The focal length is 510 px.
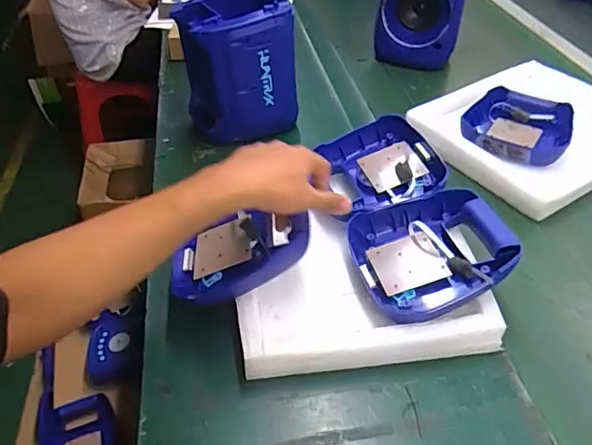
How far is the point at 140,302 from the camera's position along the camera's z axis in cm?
139.9

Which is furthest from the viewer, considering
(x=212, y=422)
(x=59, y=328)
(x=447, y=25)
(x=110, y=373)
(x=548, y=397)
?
(x=110, y=373)

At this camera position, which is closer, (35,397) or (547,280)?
(547,280)

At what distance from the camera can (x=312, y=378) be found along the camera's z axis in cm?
56.9

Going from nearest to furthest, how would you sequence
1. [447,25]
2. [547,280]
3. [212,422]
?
[212,422] → [547,280] → [447,25]

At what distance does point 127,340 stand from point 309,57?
2.607ft

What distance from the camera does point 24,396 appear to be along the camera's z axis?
1332 mm

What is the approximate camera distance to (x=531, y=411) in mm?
540

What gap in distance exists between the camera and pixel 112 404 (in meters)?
1.176

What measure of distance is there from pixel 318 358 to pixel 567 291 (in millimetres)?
348

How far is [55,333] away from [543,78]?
40.11 inches

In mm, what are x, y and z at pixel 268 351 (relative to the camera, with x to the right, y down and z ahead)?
(-29, 133, 540)

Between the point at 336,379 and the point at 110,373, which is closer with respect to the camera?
the point at 336,379

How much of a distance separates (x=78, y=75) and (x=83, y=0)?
10.70 inches

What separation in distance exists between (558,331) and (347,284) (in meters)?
0.259

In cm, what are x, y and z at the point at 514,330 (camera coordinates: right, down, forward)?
(26.6, 13.0, 63.9)

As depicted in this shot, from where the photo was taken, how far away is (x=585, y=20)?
1.427m

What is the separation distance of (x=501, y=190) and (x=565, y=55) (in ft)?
1.892

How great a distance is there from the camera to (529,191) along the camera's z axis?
77.8 centimetres

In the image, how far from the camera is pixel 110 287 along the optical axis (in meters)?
0.465

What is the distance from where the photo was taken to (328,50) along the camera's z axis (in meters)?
1.191

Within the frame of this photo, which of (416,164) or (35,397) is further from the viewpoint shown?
(35,397)

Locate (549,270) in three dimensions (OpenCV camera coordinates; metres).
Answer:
(0.335, 0.062, 0.692)
